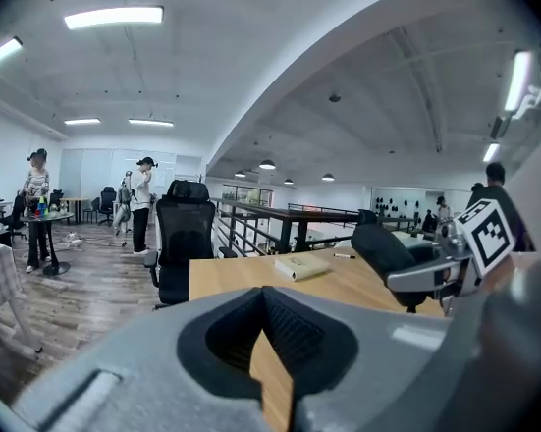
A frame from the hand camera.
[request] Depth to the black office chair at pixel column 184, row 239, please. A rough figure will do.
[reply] 115 centimeters from the camera.
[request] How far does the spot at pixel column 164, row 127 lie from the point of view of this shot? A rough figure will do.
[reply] The depth is 372 centimeters.
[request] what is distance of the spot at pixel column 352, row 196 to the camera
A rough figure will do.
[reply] Estimated at 614 centimeters.
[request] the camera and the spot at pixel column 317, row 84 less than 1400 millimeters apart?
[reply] No
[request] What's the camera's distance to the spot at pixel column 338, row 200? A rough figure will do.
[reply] The spot at pixel column 338, row 200 sits about 648 centimeters away.
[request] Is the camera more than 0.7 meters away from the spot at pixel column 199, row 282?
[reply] No
